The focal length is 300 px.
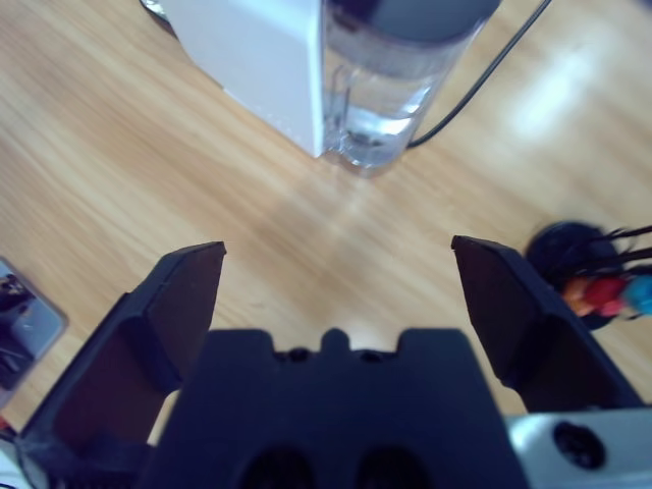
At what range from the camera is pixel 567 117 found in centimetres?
32.9

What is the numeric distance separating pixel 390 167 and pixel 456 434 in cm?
30.1

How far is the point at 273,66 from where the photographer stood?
0.216m

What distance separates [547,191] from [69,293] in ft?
1.609

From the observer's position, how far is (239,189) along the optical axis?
0.306 meters

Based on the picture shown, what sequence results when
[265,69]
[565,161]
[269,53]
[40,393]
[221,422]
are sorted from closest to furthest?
[221,422]
[269,53]
[265,69]
[40,393]
[565,161]

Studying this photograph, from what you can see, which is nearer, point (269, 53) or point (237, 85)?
point (269, 53)

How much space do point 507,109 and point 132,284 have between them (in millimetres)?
428

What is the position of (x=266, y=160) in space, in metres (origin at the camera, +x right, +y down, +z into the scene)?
(-0.070, -0.101, 0.312)

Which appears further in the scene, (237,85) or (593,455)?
(237,85)

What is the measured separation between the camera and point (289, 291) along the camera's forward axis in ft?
0.966

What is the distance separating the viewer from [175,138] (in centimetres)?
31.1

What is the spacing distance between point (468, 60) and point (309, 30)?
9.99 inches

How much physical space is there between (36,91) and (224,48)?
0.245 meters

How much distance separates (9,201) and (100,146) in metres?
0.107

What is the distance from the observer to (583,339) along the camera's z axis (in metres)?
0.065

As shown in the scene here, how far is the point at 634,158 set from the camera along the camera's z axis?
32.6cm

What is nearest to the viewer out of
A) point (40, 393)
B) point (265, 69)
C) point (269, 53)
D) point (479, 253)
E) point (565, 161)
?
point (479, 253)

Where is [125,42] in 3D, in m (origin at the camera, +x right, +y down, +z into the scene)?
(-0.229, -0.238, 0.324)

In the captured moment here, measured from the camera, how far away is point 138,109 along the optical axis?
1.030 ft

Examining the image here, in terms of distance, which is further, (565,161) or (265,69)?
(565,161)

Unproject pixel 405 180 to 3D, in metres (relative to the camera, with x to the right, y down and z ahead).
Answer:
(0.074, -0.081, 0.314)

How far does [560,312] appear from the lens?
0.238 feet
